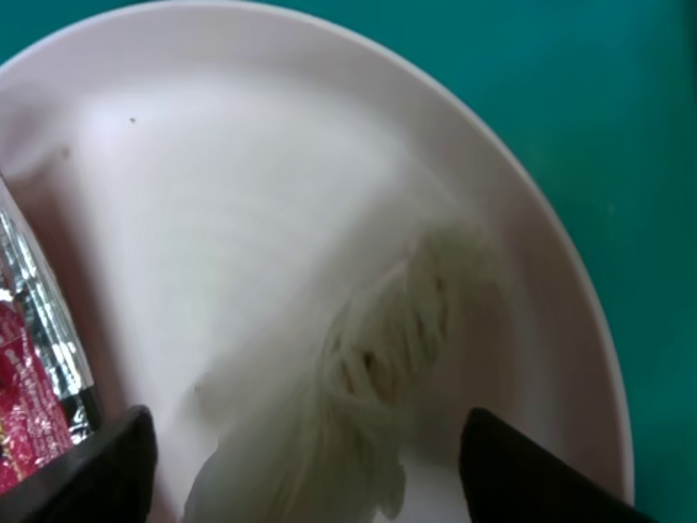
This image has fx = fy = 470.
1. How much more forward travel do the fingers need to be level with the teal tray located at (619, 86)? Answer in cm. Digits only.
3.3
2. Find the gripper displacement, left-right and up-down in the camera view, that aligns it with the teal tray. Answer in cm.
6.6 right, 6.3 up
